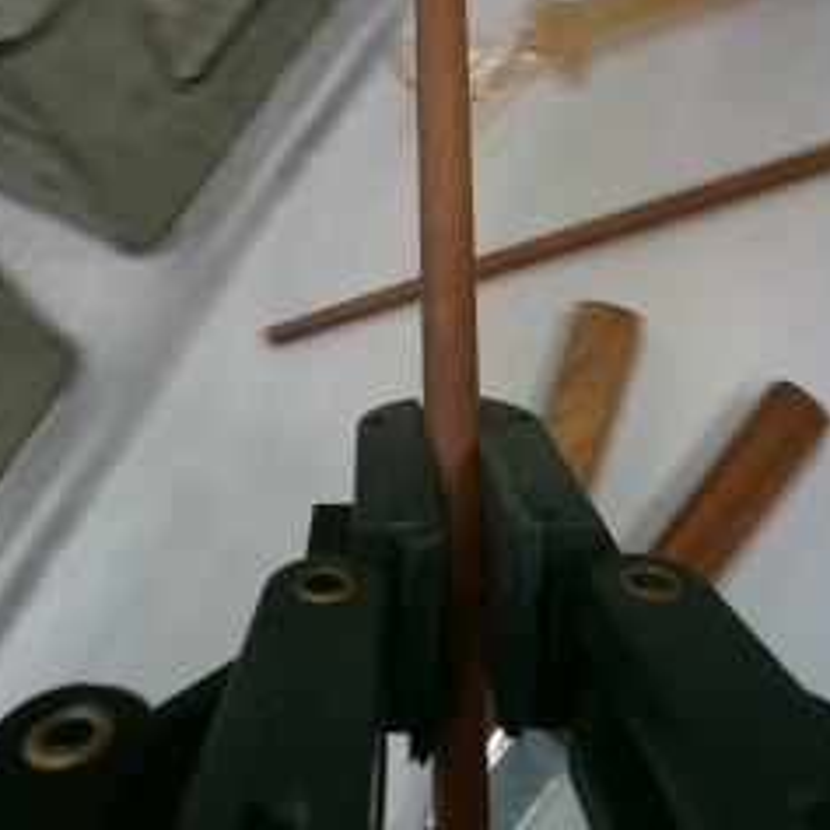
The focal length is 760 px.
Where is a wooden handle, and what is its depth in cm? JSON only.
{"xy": [761, 460], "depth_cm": 17.1}
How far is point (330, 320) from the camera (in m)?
0.205
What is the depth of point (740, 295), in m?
0.197
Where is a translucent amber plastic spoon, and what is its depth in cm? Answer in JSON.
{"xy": [569, 26], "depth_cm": 22.4}
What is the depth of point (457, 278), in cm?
9.7
